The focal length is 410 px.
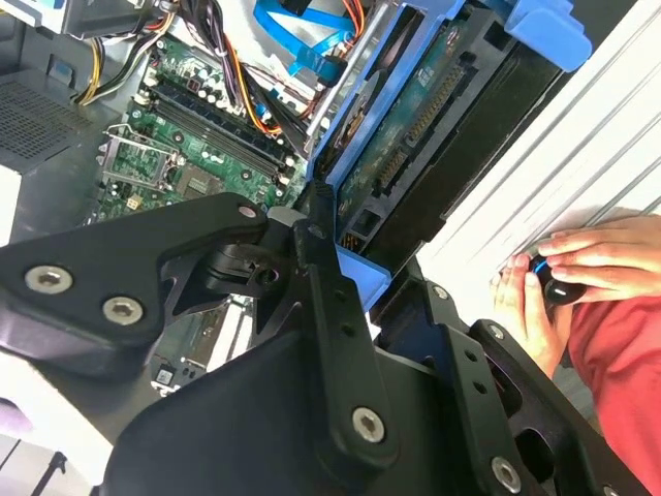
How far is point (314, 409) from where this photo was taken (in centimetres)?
6.7

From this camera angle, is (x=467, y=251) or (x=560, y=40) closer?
(x=560, y=40)

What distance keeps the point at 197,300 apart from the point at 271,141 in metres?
0.313

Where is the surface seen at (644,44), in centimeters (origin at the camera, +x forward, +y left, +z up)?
(36.1, -28.2, 17.9)

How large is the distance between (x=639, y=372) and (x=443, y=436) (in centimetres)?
73.9

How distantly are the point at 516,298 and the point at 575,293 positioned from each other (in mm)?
60

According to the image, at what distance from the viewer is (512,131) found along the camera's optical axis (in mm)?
107

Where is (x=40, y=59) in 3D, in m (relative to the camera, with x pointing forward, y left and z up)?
(0.381, 0.271, 0.176)

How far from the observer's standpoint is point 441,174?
0.386ft

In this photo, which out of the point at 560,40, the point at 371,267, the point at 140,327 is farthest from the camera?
the point at 371,267

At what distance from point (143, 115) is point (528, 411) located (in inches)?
16.17

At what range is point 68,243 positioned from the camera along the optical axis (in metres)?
0.072

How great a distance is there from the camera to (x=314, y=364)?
0.073 m

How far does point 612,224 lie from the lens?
0.433 m

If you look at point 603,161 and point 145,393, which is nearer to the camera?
point 145,393

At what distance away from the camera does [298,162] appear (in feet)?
1.367

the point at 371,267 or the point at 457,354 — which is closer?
the point at 457,354

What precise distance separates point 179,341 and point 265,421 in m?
0.399

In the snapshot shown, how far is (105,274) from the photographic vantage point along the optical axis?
0.070 m

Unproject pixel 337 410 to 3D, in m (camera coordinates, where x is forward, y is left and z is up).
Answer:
(0.063, -0.001, -0.025)

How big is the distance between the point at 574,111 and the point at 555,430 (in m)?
0.395

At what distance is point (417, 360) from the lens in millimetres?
104

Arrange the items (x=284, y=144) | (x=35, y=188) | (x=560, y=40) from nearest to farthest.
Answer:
(x=560, y=40) < (x=35, y=188) < (x=284, y=144)
